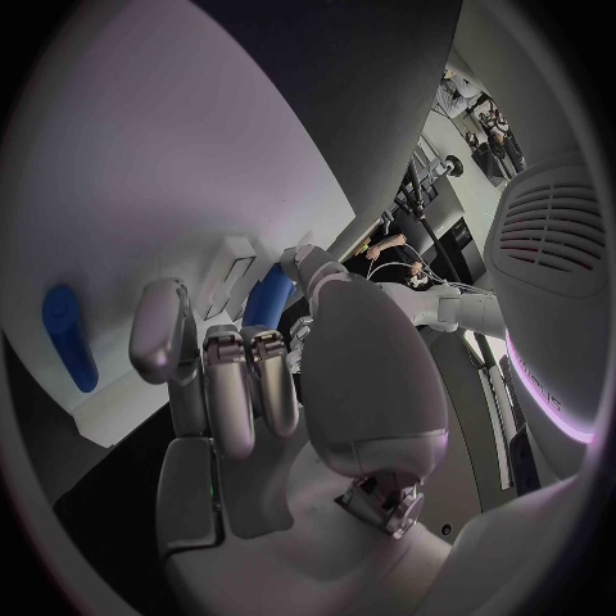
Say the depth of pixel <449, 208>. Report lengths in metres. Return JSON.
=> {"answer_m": 1.001}
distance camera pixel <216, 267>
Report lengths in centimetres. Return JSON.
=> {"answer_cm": 9.9}
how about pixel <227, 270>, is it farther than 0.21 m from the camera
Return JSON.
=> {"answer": false}
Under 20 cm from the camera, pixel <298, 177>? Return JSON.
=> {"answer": true}
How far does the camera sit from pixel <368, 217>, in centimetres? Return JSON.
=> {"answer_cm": 44.9}
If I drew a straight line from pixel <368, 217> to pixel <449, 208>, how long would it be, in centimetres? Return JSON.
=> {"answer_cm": 120.8}
